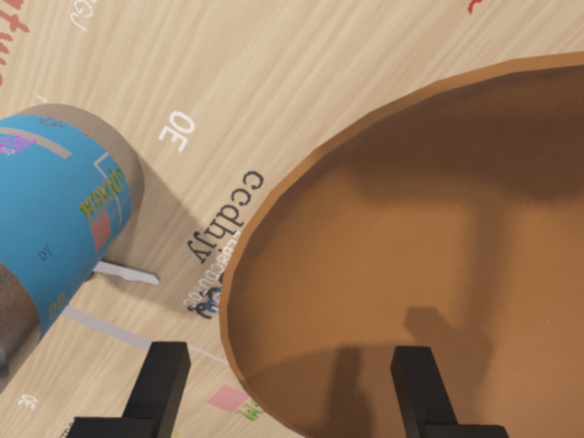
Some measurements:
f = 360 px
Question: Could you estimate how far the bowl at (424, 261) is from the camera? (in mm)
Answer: 170 mm.

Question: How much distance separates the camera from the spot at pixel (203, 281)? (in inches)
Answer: 7.3 in.

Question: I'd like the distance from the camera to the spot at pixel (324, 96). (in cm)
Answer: 13.5 cm.

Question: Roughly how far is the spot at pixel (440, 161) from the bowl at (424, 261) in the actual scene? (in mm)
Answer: 51 mm.

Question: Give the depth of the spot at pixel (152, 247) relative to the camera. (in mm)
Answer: 174 mm.

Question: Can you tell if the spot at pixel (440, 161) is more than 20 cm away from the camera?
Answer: No.

